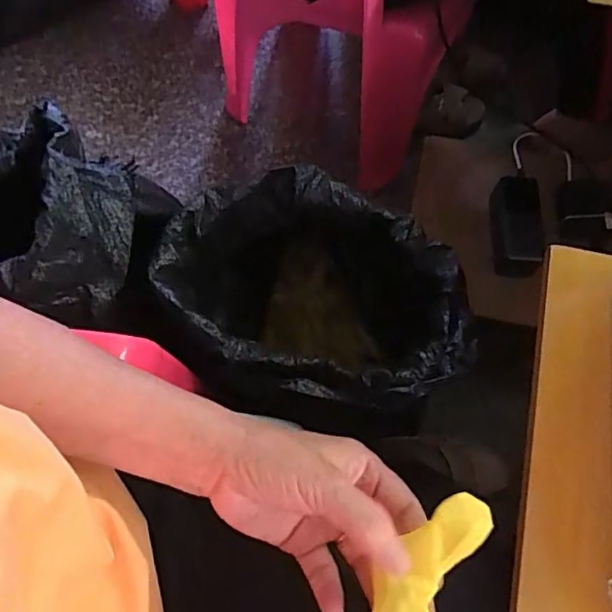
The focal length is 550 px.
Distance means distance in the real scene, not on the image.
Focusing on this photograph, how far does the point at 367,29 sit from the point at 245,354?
483mm

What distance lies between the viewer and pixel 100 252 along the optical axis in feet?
1.57

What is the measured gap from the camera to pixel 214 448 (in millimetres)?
305

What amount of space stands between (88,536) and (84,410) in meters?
0.07

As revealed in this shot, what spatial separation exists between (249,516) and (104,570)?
0.08m

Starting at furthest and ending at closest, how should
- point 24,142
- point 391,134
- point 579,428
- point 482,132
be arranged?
point 482,132
point 391,134
point 24,142
point 579,428

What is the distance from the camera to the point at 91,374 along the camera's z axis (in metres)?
0.33

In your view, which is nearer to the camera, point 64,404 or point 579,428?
point 64,404

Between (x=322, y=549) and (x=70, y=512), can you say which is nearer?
(x=70, y=512)

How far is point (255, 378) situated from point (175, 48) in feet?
3.11

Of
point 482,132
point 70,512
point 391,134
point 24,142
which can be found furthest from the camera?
point 482,132

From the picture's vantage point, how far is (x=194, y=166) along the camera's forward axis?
3.455ft

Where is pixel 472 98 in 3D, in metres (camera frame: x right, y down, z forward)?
(0.327, -0.407, 1.062)

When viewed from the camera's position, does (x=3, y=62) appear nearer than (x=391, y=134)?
No

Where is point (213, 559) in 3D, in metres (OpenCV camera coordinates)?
(-0.075, 0.206, 0.455)

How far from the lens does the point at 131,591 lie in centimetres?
31.4

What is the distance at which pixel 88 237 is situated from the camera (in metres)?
0.47

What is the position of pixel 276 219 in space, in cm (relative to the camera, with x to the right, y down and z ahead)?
(-3.1, -9.2, 58.2)

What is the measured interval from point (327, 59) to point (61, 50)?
57.9 centimetres

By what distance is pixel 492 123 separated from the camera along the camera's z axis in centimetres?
105.9

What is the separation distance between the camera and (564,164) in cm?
79.1

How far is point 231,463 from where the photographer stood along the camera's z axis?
30.1cm

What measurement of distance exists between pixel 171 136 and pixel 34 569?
938mm
